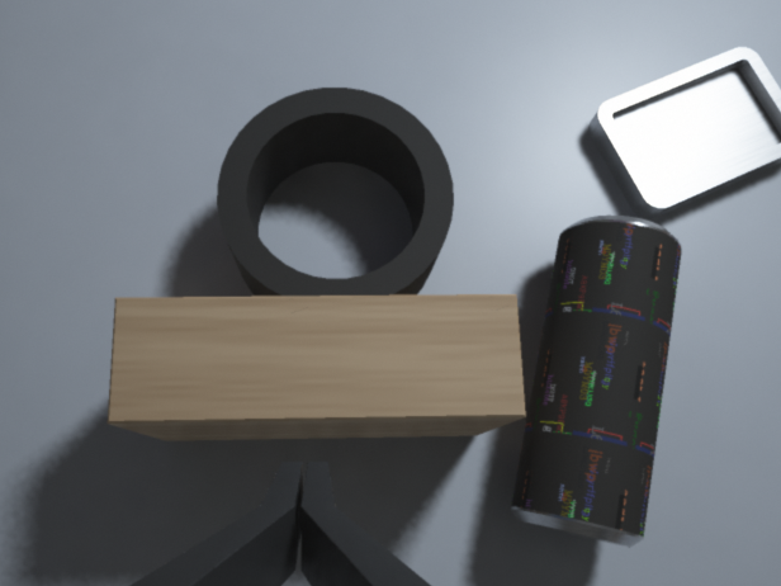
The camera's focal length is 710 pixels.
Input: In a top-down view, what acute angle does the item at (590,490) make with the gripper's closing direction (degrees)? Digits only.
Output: 77
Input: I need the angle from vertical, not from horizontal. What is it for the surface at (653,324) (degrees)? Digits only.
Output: 65
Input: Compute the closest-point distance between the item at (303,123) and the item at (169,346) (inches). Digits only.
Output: 0.2
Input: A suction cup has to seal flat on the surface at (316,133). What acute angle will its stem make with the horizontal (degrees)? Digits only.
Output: 0
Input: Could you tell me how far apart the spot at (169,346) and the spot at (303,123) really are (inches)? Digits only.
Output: 4.9
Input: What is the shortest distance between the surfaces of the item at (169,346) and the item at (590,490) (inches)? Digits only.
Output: 0.6
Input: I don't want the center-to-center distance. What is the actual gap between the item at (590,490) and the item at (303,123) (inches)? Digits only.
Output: 2.0
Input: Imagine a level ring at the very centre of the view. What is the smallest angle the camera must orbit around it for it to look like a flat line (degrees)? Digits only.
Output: 74
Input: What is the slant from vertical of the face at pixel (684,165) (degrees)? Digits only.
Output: 90
